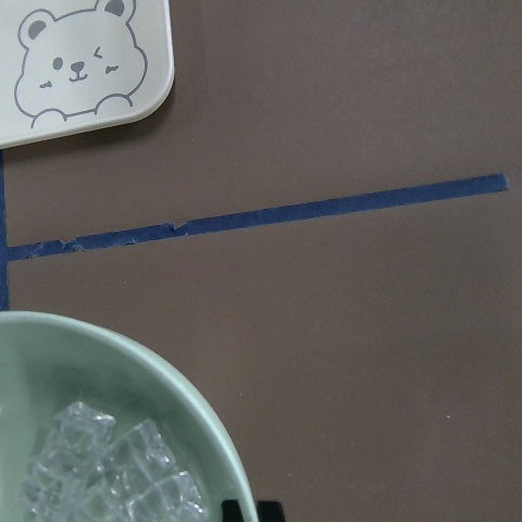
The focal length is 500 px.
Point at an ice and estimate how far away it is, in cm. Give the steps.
Pixel: (172, 500)
Edges: (138, 496), (200, 496)
Size in the image = 200 - 138 = 62 px
True size: about 2.3 cm
Depth = focal length * true size / size in the image = 500 * 2.3 / 62 = 18.5 cm
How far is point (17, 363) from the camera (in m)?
0.193
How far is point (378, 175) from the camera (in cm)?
29.8
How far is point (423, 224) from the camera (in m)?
0.289
